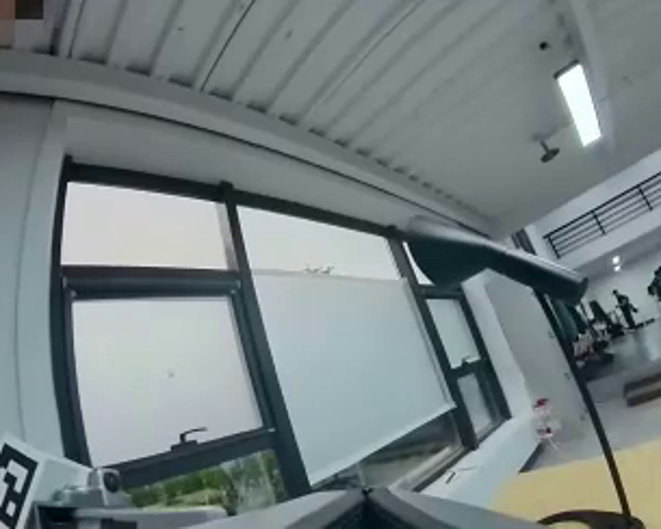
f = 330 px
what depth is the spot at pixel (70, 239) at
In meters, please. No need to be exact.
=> 1.37 m
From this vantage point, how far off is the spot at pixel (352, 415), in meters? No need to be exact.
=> 1.82 m
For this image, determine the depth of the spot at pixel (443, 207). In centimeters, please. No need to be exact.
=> 331 cm
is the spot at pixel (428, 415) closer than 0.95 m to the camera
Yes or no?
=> no
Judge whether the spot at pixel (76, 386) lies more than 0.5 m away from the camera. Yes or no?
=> yes
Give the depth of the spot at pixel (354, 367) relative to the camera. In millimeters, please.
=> 2030 mm
